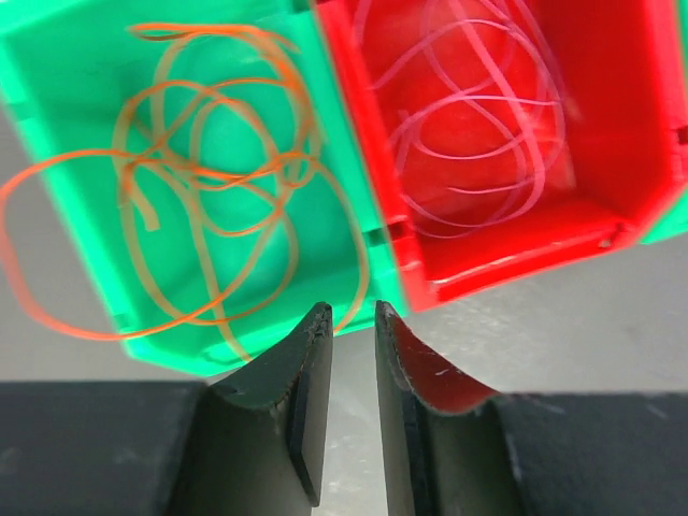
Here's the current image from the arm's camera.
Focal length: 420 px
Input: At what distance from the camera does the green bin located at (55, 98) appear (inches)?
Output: 6.8 in
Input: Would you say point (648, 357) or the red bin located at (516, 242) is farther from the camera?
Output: point (648, 357)
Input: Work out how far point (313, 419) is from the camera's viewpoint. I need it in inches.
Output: 3.5 in
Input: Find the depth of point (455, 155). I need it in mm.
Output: 231 mm
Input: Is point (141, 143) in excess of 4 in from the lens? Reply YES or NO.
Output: YES
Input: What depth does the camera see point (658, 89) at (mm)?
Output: 160 mm
